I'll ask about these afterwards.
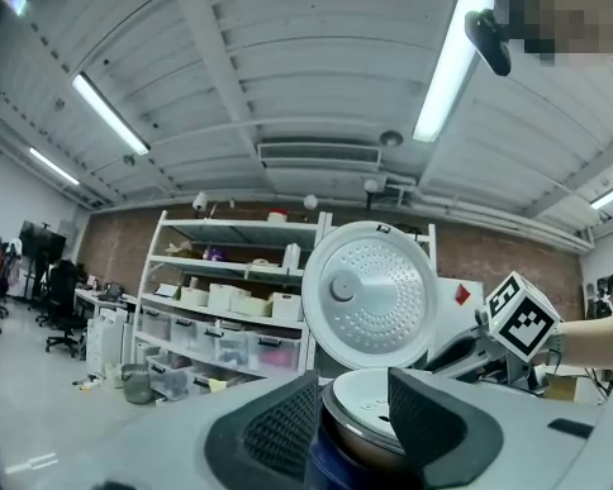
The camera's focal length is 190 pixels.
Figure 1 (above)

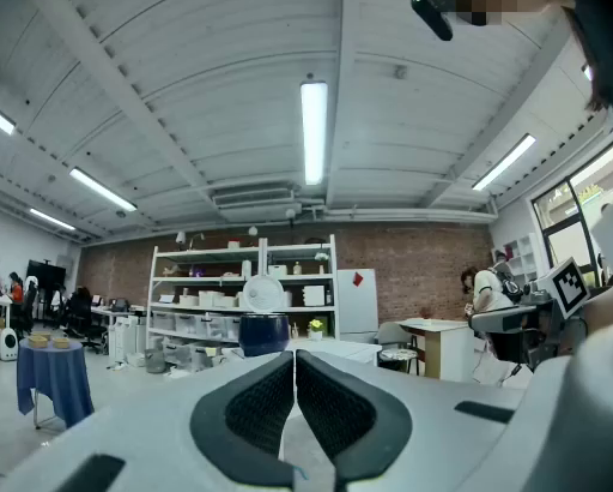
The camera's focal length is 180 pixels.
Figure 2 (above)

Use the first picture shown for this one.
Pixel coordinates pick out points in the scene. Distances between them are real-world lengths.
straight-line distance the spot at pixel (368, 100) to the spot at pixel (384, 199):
1.16 m
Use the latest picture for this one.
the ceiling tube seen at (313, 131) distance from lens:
1.46 m
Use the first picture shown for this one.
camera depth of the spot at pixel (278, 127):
1.96 m
